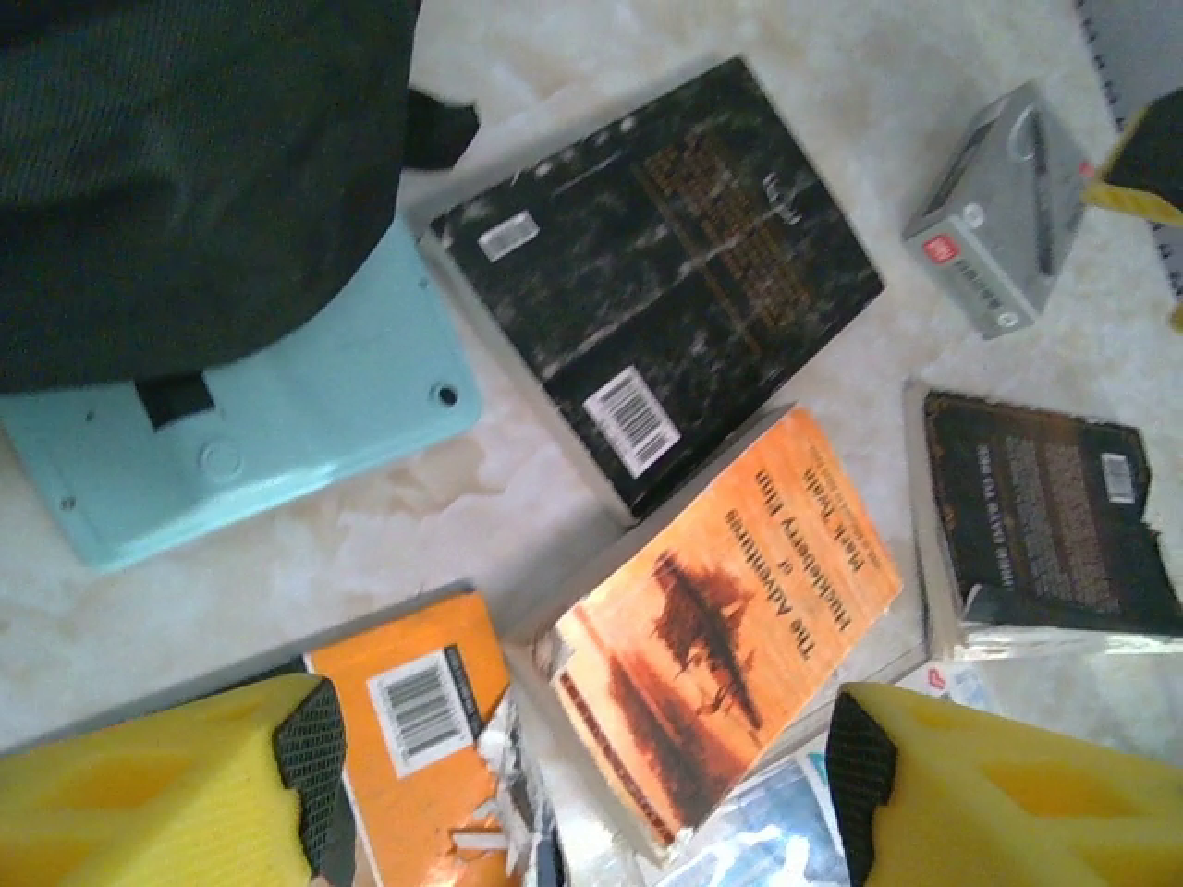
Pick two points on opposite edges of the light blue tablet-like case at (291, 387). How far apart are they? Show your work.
Actual size ≈ 14.4 cm
Edges: (45, 498), (448, 317)
Size in pixels = √((448 − 45)² + (498 − 317)²) = 442 px
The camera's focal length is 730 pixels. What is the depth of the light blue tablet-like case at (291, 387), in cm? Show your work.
Depth = focal length × actual size ÷ size in pixels = 730 × 14.4 ÷ 442 = 23.8 cm
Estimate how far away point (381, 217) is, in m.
0.244
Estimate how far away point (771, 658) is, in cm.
30.5
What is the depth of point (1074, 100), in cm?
54.3
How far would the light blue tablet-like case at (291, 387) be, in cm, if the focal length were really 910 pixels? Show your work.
Depth = focal length × actual size ÷ size in pixels = 910 × 14.4 ÷ 442 = 29.6 cm
